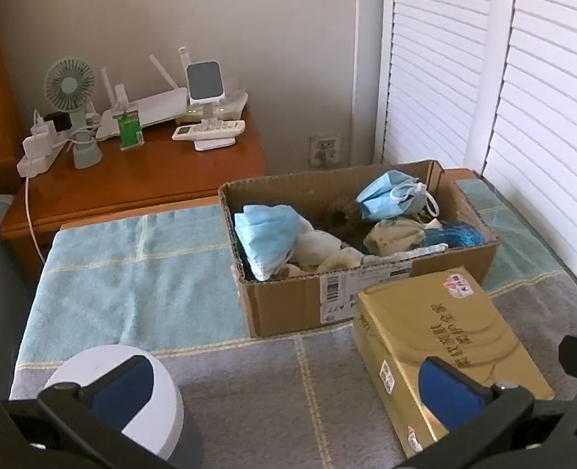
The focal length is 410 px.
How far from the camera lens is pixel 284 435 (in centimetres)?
26.3

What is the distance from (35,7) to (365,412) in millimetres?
992

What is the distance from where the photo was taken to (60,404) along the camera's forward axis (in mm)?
77

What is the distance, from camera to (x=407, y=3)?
73.7cm

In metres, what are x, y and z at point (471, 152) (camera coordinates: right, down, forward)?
(0.273, -0.127, 0.563)

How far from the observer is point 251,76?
3.041 ft

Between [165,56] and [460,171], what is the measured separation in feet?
2.256

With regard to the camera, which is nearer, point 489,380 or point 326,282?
point 489,380

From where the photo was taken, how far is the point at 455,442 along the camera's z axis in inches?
2.64

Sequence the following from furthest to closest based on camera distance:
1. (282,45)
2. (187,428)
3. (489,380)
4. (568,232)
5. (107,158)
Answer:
1. (282,45)
2. (107,158)
3. (568,232)
4. (187,428)
5. (489,380)

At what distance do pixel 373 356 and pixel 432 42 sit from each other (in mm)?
641

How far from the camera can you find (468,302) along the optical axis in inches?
10.81

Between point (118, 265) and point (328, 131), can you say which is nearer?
point (118, 265)

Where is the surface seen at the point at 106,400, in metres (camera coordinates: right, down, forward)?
(-0.049, 0.044, 0.097)

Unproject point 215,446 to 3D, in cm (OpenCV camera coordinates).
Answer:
(-5.2, 14.8, 25.9)

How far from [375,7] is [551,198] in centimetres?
66.2

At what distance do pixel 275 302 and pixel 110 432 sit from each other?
23.5cm

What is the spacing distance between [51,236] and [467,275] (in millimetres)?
613

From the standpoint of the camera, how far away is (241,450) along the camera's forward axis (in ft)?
0.837

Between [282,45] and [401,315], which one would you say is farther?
[282,45]

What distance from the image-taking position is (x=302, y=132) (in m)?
1.046

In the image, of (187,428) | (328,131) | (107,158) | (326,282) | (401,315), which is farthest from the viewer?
(328,131)

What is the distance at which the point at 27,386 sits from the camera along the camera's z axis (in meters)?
0.290
